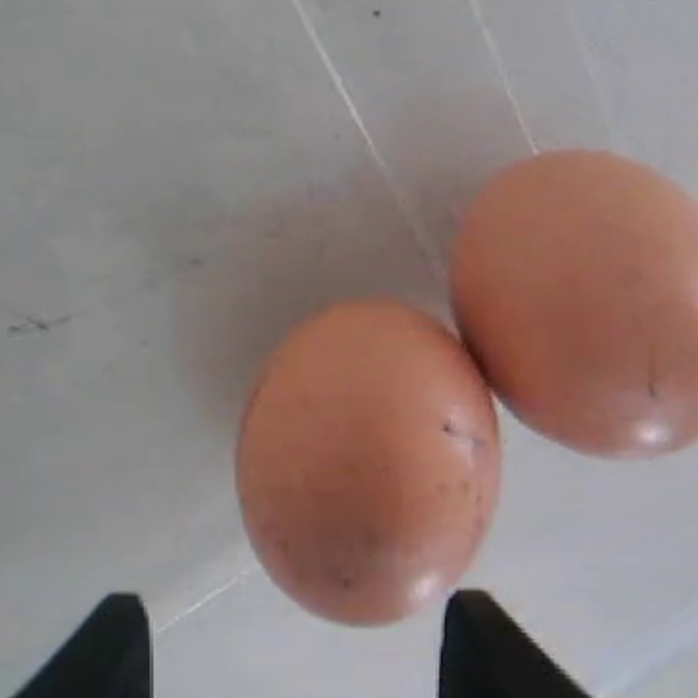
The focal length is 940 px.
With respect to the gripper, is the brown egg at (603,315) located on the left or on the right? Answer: Right
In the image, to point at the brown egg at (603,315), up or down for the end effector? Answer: Up
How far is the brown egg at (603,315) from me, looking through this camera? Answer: 13.6 cm
